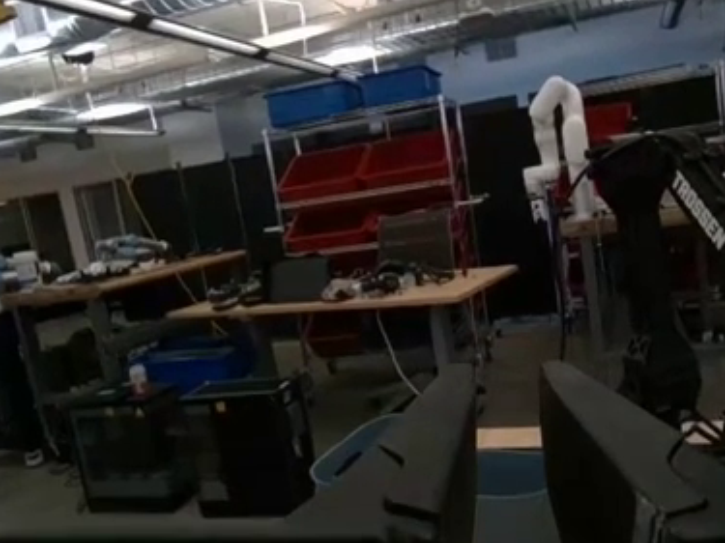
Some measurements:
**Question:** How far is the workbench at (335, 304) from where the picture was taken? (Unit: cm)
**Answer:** Approx. 282.5 cm.

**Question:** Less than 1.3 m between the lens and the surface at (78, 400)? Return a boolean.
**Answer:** False

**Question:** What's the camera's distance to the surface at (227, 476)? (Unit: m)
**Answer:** Approx. 2.618 m.

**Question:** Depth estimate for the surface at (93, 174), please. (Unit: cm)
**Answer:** Approx. 561.3 cm.

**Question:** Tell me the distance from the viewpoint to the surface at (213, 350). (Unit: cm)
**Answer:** Approx. 329.8 cm.

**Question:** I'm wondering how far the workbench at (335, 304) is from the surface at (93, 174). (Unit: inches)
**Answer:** Approx. 143.2 in.

